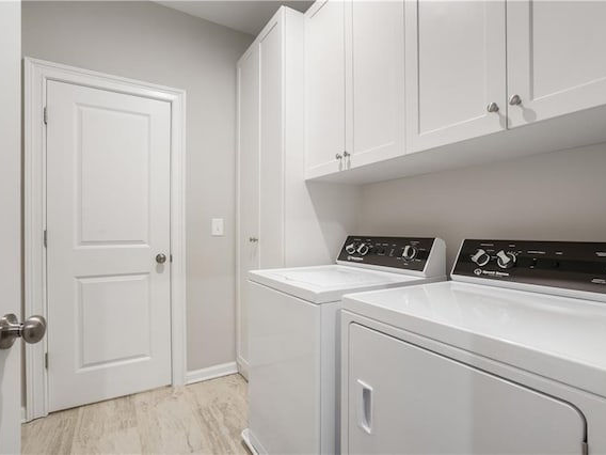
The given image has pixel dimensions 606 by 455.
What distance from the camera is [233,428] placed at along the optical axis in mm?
1879

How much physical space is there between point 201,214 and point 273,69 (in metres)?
1.12

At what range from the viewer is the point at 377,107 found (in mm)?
1442

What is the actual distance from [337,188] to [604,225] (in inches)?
50.3

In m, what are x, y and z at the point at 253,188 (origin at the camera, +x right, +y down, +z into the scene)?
(-0.33, -0.26, 2.28)

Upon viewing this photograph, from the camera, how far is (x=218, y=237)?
2535mm

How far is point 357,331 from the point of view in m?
1.01

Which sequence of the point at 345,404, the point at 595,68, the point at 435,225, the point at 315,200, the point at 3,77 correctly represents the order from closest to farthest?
the point at 3,77 → the point at 595,68 → the point at 345,404 → the point at 435,225 → the point at 315,200

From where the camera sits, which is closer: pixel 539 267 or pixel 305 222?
pixel 539 267

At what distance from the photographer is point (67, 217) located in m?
2.07

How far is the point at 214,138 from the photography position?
8.27 ft

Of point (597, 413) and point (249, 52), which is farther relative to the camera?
point (249, 52)

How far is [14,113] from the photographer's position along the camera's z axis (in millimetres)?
655

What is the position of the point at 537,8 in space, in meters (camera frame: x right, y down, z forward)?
(0.64, -0.60, 0.90)

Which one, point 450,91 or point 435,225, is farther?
point 435,225

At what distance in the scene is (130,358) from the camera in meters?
2.25

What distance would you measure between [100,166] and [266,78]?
118 cm

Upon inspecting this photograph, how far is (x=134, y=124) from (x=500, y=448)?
2464 mm

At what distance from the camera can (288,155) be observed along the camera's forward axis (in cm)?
191

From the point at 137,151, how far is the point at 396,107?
1.74 meters

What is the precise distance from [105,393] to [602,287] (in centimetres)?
261

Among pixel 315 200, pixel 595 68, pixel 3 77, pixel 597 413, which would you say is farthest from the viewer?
pixel 315 200

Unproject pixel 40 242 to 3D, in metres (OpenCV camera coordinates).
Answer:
(-1.52, 0.09, 1.99)
